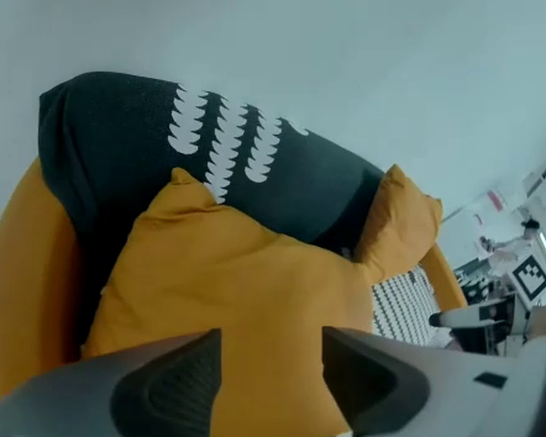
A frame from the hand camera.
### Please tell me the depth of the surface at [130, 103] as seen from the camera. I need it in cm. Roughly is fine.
20 centimeters

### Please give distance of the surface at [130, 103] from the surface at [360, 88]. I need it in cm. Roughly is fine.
40 centimeters

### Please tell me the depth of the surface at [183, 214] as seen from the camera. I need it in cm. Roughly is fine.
25 centimeters

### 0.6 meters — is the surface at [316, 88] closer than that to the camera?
yes

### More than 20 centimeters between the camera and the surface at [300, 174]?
yes

